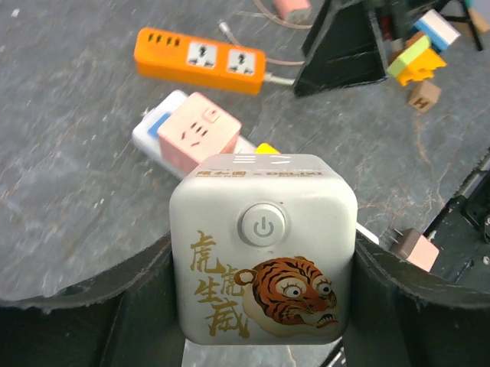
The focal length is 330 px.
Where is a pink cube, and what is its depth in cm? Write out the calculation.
Position in the image: (199, 131)
Edges: (175, 166), (220, 109)
Size in pixels = sqrt((220 - 175)^2 + (166 - 109)^2) = 73 px
Physical size ≈ 7.4 cm
Depth = focal length * physical size / size in pixels = 330 * 7.4 / 73 = 33.5 cm
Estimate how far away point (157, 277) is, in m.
0.086
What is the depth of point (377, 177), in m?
0.449
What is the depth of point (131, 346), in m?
0.068
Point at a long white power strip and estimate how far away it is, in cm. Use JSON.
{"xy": [145, 131], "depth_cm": 36.3}
